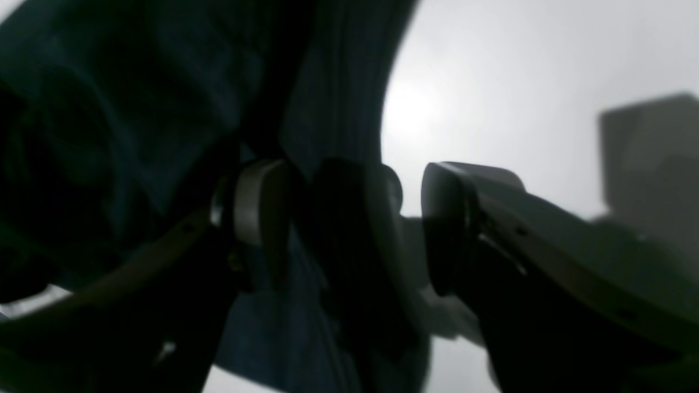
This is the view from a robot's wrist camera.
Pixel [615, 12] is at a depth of 90 mm.
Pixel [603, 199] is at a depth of 102 mm.
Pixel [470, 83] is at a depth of 111 mm.
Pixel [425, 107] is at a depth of 114 mm.
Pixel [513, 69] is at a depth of 104 mm.
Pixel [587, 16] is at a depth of 93 mm.
